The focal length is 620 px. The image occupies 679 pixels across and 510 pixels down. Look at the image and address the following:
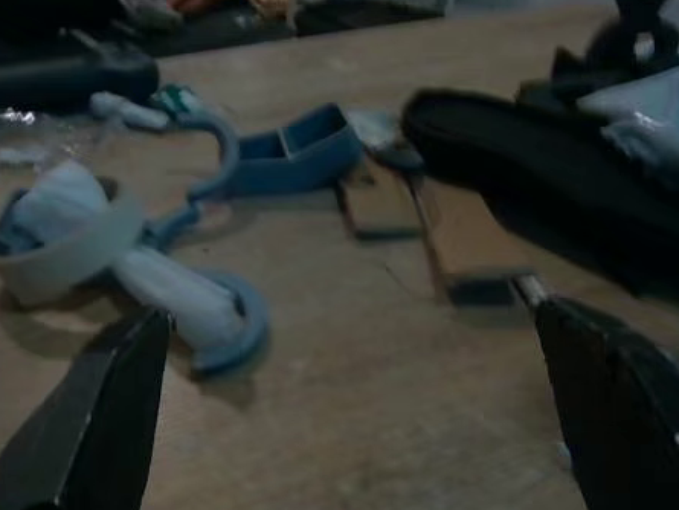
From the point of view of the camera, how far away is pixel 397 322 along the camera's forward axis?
12.08 inches

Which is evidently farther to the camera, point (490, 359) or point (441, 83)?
point (441, 83)

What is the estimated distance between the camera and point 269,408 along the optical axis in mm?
263

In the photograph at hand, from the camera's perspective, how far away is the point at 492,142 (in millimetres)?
381

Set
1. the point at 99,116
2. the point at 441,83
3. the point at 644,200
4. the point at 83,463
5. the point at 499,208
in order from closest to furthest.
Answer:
1. the point at 83,463
2. the point at 644,200
3. the point at 499,208
4. the point at 99,116
5. the point at 441,83

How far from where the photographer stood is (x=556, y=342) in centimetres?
10.3

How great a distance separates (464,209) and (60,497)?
0.322m

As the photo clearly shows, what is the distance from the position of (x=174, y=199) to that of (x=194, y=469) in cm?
18.9

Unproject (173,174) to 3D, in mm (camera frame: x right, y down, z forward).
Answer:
(-111, -53, 403)

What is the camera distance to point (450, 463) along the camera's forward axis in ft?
0.810

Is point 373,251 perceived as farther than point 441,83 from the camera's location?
No

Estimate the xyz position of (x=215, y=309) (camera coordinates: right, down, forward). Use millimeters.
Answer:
(-55, 24, 273)

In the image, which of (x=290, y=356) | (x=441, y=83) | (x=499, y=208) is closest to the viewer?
(x=290, y=356)

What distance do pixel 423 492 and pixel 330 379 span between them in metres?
0.063

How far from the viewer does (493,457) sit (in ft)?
0.819

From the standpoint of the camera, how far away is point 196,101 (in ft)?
1.512

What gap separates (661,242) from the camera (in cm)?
32.5

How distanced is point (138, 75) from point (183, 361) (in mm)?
269

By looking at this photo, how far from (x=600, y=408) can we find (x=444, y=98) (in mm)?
365

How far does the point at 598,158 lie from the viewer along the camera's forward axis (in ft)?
1.239

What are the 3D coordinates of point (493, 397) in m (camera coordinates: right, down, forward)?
(0.065, 0.061, 0.273)

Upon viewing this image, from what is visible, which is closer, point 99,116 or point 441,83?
point 99,116
